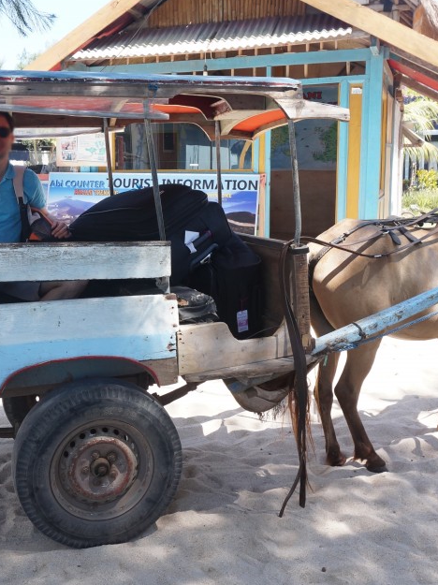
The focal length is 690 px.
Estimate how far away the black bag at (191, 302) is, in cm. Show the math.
Edges: (171, 288), (217, 320)
Real size ≈ 27.8 cm
Apparent size = √((217 - 171)² + (320 - 288)²) = 56 px
Distance from the camera = focal length × real size / apparent size = 690 × 27.8 / 56 = 342.5 cm
